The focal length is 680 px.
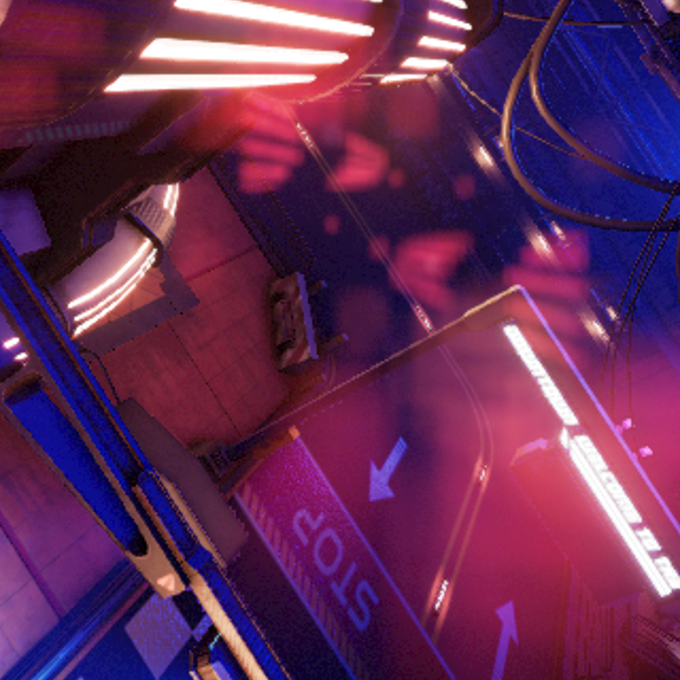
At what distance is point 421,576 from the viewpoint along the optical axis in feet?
59.7

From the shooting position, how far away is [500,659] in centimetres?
1934

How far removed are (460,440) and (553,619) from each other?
5.90 m

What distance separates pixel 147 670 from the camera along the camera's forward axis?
1169cm

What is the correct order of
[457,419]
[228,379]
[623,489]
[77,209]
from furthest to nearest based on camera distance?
[457,419], [228,379], [623,489], [77,209]

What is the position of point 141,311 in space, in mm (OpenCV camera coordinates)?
(-3969, -695, 14203)

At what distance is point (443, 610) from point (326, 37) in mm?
17880

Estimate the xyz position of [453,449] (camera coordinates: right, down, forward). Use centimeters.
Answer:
(368, 328, 2247)

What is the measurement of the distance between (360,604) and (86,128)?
13.8m

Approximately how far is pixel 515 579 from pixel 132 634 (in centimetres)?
1345

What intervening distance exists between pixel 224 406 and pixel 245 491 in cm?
173

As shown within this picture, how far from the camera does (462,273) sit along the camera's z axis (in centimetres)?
3062

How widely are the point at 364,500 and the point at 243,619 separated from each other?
15.0 m

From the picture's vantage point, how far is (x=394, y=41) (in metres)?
2.59

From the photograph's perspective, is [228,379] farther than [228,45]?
Yes

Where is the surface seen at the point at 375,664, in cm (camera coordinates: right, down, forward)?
(81, 647, 1561)

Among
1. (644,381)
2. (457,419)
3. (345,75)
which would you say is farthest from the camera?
(644,381)

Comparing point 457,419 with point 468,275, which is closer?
point 457,419

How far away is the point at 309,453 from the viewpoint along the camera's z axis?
16.8m

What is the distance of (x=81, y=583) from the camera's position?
1117 cm

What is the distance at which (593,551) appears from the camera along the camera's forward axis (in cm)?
1075

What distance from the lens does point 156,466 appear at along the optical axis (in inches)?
199

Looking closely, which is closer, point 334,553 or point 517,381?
point 334,553
